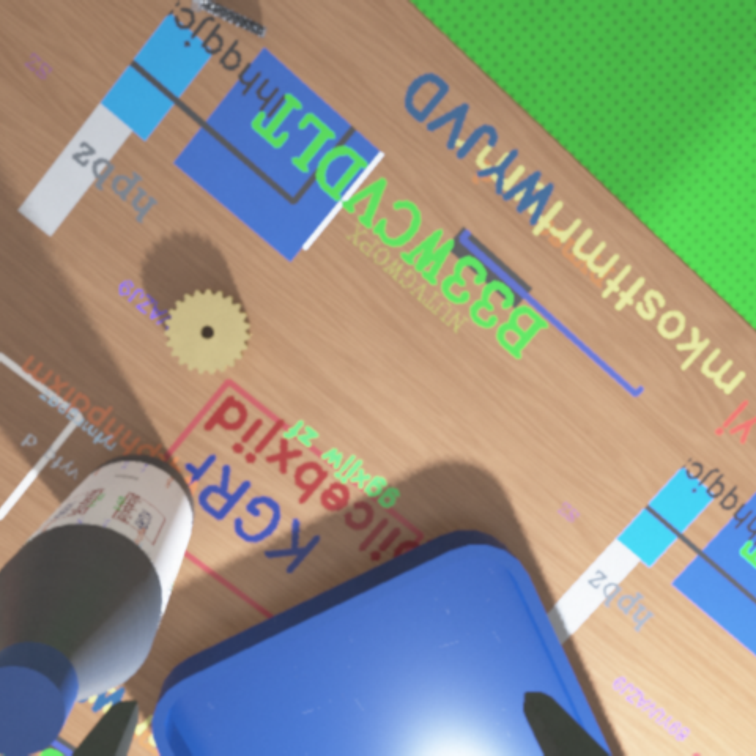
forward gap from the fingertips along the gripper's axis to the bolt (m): 0.250
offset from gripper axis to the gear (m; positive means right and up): (-0.060, 0.038)
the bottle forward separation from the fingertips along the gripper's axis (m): 0.117
